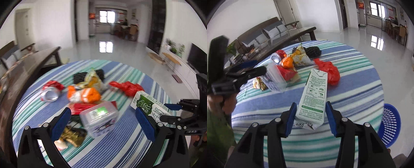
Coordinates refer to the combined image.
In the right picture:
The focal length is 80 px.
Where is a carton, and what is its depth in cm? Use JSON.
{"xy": [315, 95], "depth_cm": 12.9}
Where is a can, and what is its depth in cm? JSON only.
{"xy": [275, 58], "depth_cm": 34.0}
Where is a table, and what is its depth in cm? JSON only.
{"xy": [355, 80], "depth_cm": 19.3}
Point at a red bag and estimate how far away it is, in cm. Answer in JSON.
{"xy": [328, 70], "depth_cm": 19.6}
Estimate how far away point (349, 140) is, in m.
0.047
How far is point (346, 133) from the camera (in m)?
0.056
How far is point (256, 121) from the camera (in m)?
0.177
